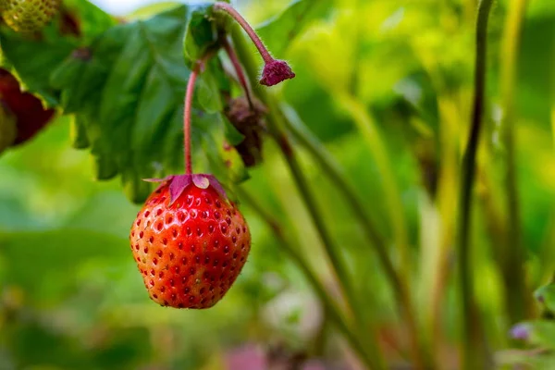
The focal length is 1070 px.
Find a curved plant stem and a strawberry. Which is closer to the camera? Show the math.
Curved plant stem: pixel (385, 174), depth: about 35.4 cm
Strawberry: pixel (190, 241), depth: about 22.5 cm
Depths: 22.5 < 35.4
Answer: strawberry
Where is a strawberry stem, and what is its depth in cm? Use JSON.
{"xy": [188, 119], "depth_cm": 22.9}
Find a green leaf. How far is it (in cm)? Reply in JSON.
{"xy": [144, 104], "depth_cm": 25.8}
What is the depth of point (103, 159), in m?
0.26
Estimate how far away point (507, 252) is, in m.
0.31
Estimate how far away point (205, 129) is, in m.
0.25
